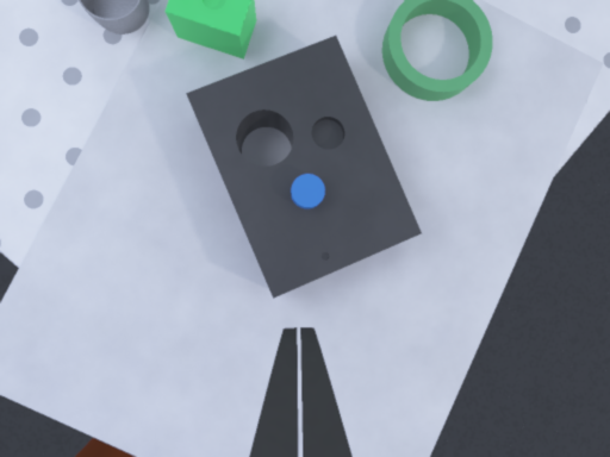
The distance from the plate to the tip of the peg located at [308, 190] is 0.5 inches.
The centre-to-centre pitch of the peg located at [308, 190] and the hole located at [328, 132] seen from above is 2.1 inches.
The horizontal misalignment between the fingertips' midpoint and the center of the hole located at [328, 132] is 5.1 inches.
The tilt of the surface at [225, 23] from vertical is 89°.
